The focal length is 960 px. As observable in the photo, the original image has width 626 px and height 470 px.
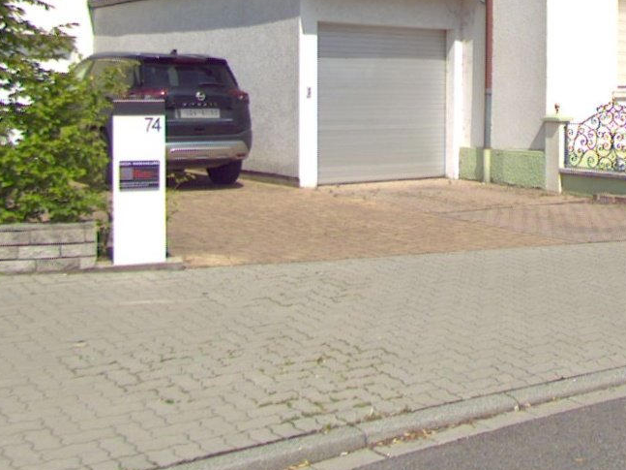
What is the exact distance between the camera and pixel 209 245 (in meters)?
8.28

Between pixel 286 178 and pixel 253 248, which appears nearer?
pixel 253 248

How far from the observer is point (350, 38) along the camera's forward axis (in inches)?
510

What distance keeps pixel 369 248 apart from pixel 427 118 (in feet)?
20.2

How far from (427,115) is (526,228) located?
16.3 feet

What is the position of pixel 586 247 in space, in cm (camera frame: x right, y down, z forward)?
(236, 12, 817)

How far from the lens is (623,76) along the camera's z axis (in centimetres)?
1353

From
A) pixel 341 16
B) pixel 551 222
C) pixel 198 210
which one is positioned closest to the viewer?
pixel 551 222

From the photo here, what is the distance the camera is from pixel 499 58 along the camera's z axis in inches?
517

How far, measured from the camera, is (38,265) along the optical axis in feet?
23.2

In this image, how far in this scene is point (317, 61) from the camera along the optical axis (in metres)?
12.6

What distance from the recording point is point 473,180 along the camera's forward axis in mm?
13594

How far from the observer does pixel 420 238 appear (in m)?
8.68

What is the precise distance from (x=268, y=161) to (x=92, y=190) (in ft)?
19.5

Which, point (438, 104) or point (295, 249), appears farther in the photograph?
point (438, 104)

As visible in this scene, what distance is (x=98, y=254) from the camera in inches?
282

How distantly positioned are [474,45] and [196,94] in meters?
4.29

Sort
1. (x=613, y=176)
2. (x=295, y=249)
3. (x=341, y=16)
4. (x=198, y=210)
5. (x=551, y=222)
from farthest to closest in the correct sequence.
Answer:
(x=341, y=16) → (x=613, y=176) → (x=198, y=210) → (x=551, y=222) → (x=295, y=249)

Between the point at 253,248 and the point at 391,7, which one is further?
the point at 391,7

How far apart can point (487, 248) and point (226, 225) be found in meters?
2.64

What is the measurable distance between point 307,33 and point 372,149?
193 centimetres

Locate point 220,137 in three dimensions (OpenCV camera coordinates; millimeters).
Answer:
(-1135, -1167, 12056)

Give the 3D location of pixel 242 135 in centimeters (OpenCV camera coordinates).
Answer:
(-88, -122, 1230)
